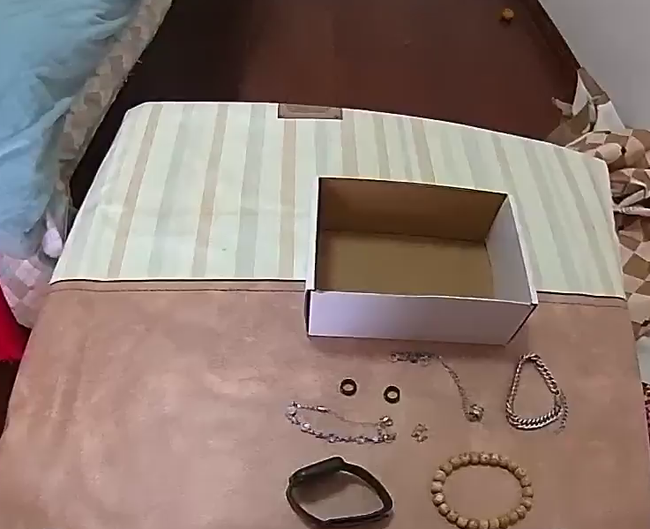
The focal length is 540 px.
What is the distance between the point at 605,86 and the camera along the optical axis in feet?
4.418

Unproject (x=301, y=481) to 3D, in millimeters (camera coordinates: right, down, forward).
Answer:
(-17, 159, 376)

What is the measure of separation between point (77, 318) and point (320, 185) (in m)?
0.249

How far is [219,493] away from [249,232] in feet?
0.821

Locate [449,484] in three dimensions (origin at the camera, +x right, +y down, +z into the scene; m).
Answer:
(0.099, 0.168, 0.389)

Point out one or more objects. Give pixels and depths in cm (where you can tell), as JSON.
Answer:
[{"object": "black band", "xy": [339, 495]}, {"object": "open white cardboard box", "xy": [416, 313], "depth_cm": 42.9}, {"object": "thick silver chain", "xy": [538, 392]}, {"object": "thin silver bracelet", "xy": [339, 423]}, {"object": "pendant necklace", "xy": [452, 381]}, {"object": "wooden bead bracelet", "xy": [481, 490]}]

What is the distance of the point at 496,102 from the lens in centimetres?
145.0

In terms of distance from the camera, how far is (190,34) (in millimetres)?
1575

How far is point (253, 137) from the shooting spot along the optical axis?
60.5 cm

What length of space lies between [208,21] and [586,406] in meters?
1.625

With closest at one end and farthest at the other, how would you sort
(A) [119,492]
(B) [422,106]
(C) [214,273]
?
(A) [119,492], (C) [214,273], (B) [422,106]

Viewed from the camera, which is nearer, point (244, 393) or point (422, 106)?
point (244, 393)

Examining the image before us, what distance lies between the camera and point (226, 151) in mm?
590

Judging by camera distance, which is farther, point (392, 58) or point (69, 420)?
point (392, 58)

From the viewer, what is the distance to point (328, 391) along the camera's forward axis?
43.0 centimetres

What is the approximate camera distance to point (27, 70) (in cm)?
50.0

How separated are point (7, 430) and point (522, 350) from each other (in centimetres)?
46.2

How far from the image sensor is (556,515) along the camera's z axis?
1.235ft
